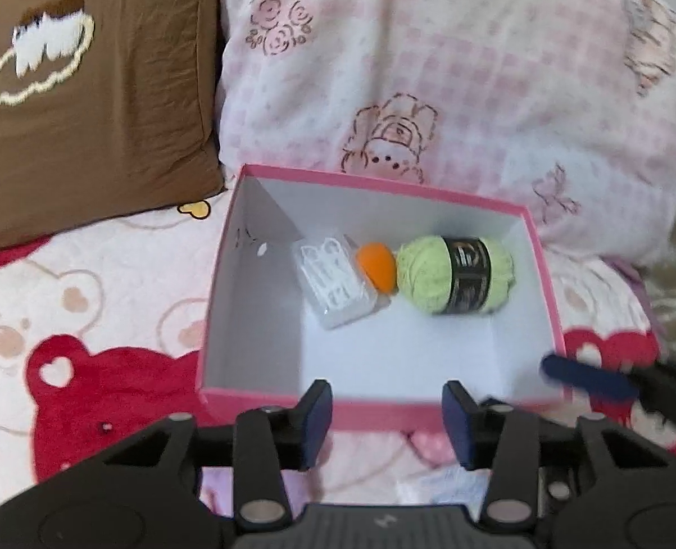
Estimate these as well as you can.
1. Work out how far the point at (655,466) is from the point at (416,108). Answer in centimeters. Answer in JSON.
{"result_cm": 41.7}
2. Work out how far the point at (200,193) is from the point at (506,12). Answer in centimeters. Answer in JSON.
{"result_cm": 38.4}
3. Work out how far the point at (491,248) is from the point at (155,384). Answer in centimeters. Answer in JSON.
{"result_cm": 35.0}
4. Quick sanity check: the point at (506,12) more than 80 cm out from the camera? Answer in JSON.
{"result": false}
